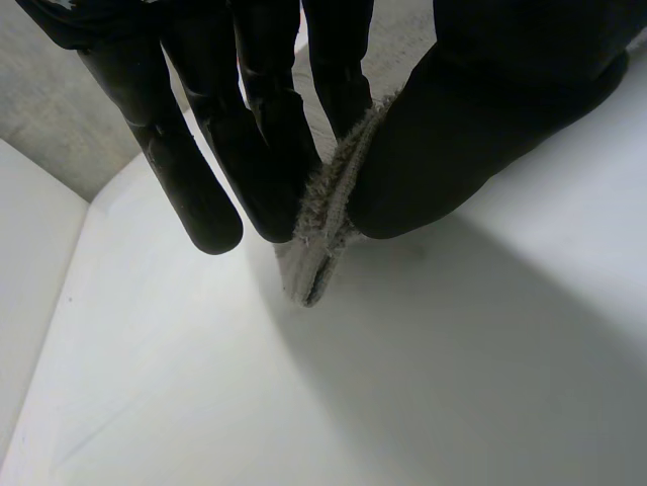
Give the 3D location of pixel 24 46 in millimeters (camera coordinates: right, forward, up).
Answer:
(-416, 547, 278)

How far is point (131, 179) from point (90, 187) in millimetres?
139

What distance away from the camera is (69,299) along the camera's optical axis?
0.420 m

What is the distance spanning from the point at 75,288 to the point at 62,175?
1.004 ft

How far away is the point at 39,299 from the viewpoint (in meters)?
0.424

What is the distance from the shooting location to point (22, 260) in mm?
444

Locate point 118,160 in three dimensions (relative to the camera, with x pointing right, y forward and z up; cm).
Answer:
(-34.4, 65.9, 14.3)

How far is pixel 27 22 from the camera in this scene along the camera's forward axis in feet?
1.765

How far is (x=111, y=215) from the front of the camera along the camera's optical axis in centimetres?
52.5

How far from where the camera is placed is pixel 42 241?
494 mm

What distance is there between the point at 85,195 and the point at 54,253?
203 mm

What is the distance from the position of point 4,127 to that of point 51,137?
5.8 centimetres

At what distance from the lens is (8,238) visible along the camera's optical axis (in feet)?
1.475

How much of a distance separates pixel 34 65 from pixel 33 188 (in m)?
0.177

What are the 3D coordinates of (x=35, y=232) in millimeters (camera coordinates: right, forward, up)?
(-364, 496, 18)

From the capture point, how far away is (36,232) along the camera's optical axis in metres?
0.498

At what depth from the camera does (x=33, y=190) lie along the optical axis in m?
0.553

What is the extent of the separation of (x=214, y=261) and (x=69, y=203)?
45.8 centimetres
